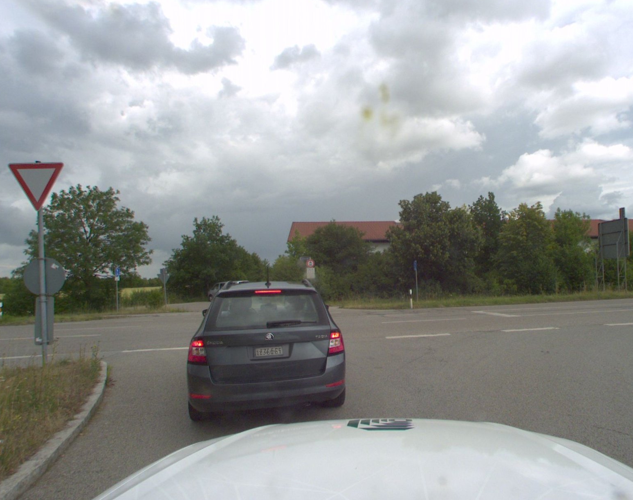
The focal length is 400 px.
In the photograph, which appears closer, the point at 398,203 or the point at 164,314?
the point at 164,314

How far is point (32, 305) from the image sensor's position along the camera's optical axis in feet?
93.2

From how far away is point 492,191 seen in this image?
124 ft

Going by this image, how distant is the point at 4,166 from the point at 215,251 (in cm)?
3695

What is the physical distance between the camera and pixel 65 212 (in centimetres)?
2969

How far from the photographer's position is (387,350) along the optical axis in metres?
7.63

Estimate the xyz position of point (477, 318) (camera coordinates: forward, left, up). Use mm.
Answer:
(13000, -5639, -2338)

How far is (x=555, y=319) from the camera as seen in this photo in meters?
11.1

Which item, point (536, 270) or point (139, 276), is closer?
point (536, 270)

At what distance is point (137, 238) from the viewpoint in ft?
97.8

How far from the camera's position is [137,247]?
29483 millimetres

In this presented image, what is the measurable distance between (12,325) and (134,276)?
371 inches

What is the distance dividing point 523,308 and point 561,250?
16876 mm

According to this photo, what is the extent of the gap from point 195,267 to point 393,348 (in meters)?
38.7

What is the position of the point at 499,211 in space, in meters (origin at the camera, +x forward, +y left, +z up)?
(35.31, -17.31, 3.65)

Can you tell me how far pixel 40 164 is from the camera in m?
7.01

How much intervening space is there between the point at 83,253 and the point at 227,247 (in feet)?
58.8

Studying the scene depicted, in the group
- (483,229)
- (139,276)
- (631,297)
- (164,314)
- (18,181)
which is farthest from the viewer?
(483,229)

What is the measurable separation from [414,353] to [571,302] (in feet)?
55.9

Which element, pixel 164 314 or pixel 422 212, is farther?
pixel 422 212

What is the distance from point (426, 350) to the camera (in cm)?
749

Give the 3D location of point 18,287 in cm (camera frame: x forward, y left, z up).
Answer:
(2850, 1866, -246)

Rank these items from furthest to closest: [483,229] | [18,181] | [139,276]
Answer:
1. [483,229]
2. [139,276]
3. [18,181]
